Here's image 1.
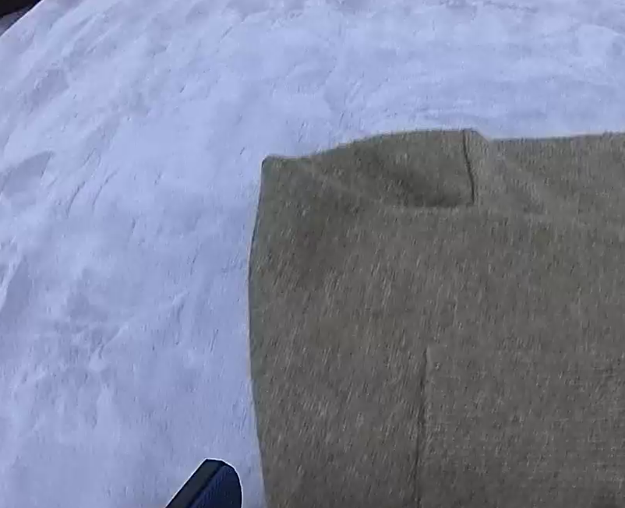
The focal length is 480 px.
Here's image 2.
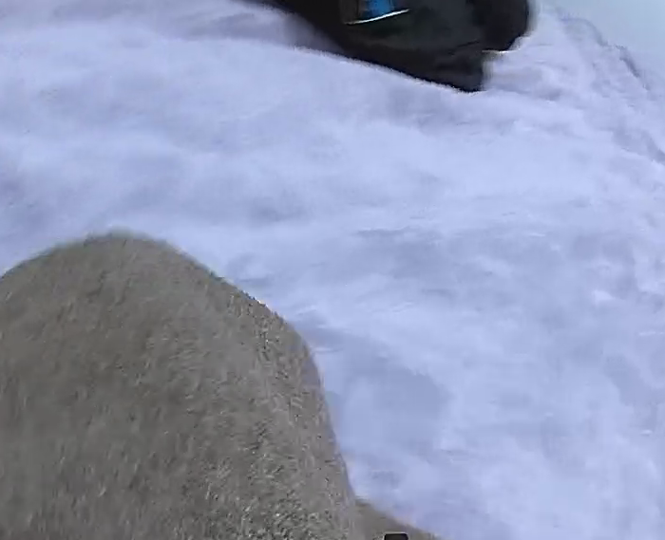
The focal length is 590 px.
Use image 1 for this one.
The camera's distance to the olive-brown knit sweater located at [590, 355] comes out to 14.3cm.
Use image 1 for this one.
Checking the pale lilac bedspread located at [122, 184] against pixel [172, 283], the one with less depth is pixel [172, 283].
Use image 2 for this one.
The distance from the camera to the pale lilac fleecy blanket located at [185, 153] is 28.3cm.
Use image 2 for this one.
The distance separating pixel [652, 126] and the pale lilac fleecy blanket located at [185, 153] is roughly 80.0cm.
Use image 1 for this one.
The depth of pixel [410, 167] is 20.2cm.
